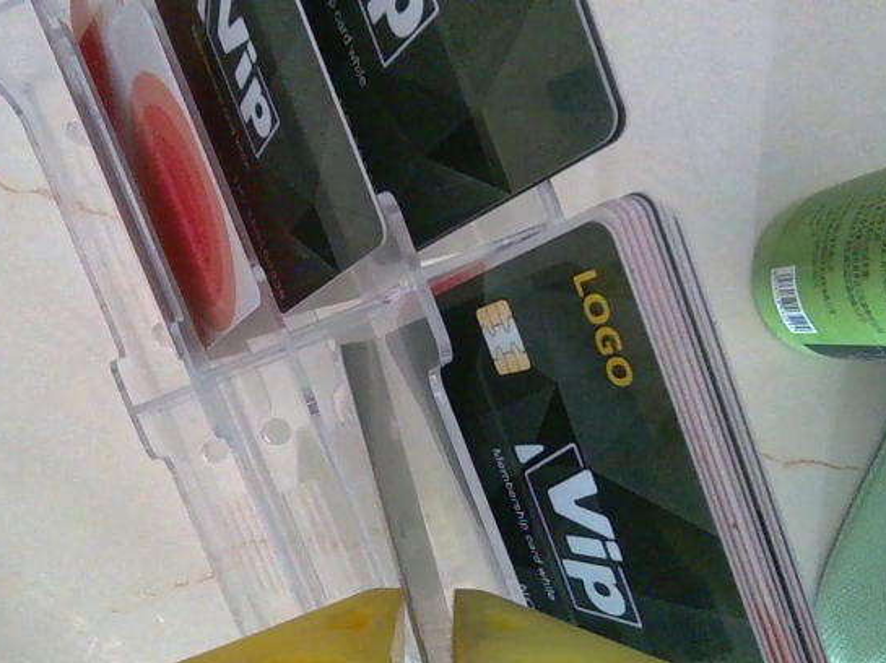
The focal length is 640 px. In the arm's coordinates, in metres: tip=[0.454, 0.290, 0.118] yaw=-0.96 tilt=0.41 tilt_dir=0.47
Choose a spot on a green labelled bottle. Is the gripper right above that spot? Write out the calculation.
Green labelled bottle: at (864, 260)
Going straight down, the gripper lands at: (409, 484)
Offset right in the picture ~ 0.099 m
Offset up in the picture ~ 0.060 m
Picture right, in the arm's axes = (cos(yaw), sin(yaw)) = (cos(-0.96), sin(-0.96)) = (0.574, -0.819)
Picture up, in the arm's axes = (-sin(yaw), cos(yaw)) = (0.819, 0.574)
Move = offset right * picture right + offset up * picture up = 0.099 * (0.574, -0.819) + 0.060 * (0.819, 0.574) = (0.106, -0.047) m
New position = tip + move = (0.454, 0.290) + (0.106, -0.047) = (0.560, 0.243) m
Distance to move = sqrt(0.106**2 + (-0.047)**2) = 0.116 m
Lined up (within 0.02 m)? 0.116 >= 0.02, so no
